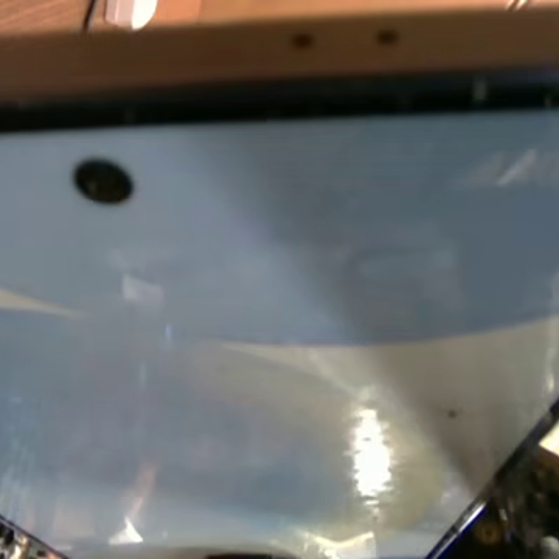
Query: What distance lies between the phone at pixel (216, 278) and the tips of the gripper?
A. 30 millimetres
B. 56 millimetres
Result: B.
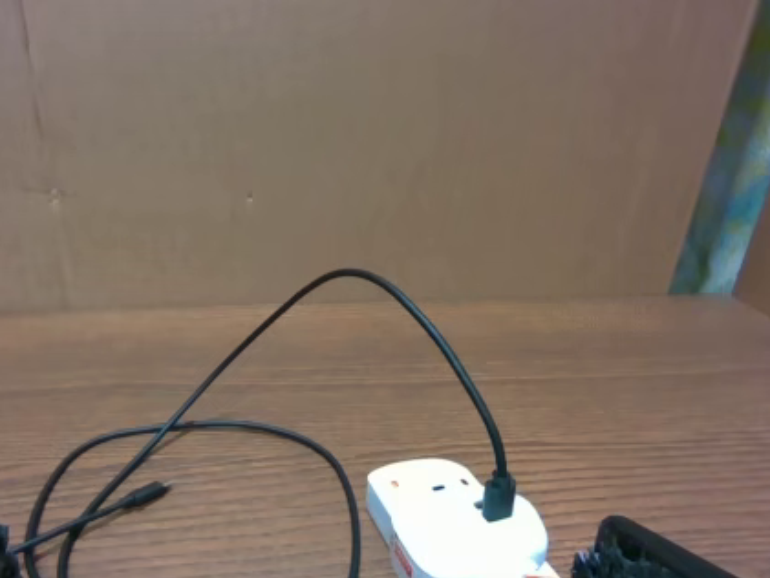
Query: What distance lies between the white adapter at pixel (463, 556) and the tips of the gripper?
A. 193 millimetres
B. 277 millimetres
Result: A.
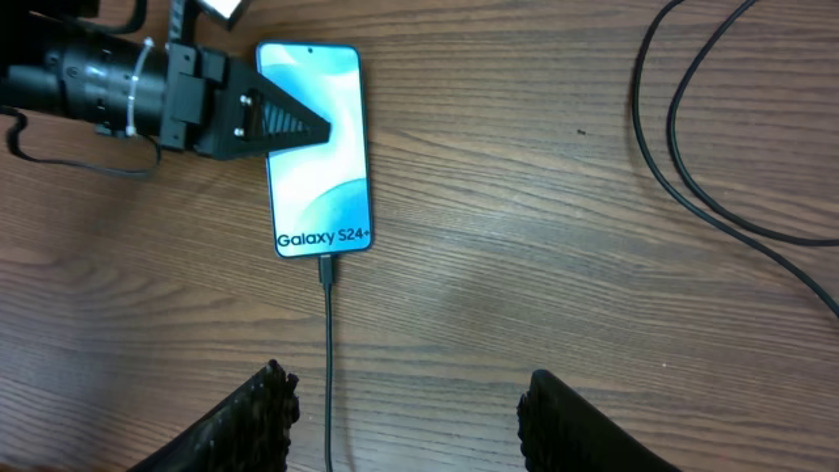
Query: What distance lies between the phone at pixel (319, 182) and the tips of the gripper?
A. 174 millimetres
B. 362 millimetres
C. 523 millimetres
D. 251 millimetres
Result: D.
